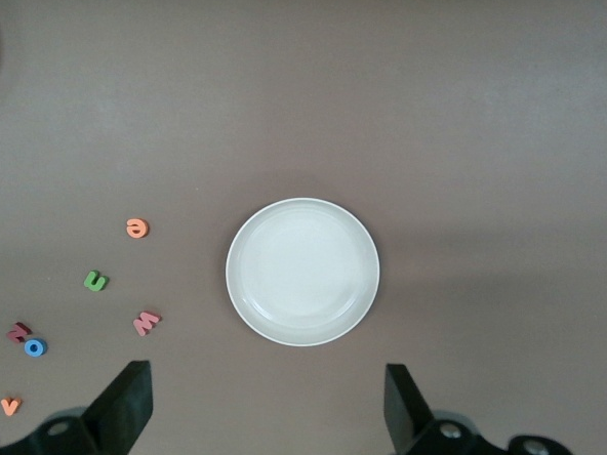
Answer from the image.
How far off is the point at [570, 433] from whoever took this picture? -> 22.8 in
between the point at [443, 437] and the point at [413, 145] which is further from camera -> The point at [413, 145]
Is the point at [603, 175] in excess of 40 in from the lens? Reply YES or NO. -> NO
